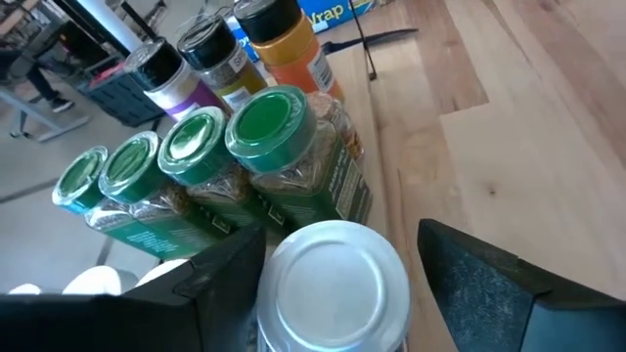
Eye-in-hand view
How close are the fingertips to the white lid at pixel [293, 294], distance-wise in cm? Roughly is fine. 3
